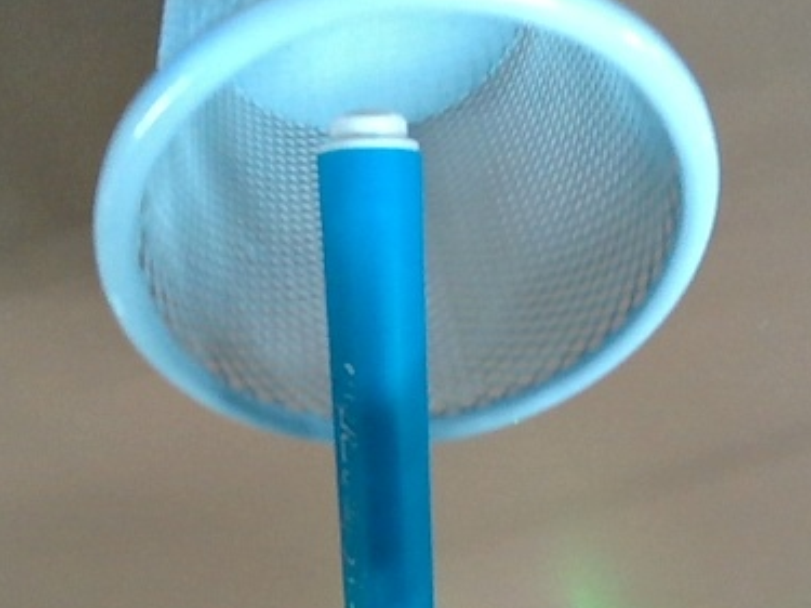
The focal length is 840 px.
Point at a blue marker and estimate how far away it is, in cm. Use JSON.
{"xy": [370, 161], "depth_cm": 11.3}
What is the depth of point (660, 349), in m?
0.314
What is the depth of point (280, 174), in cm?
18.7
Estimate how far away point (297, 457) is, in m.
0.329
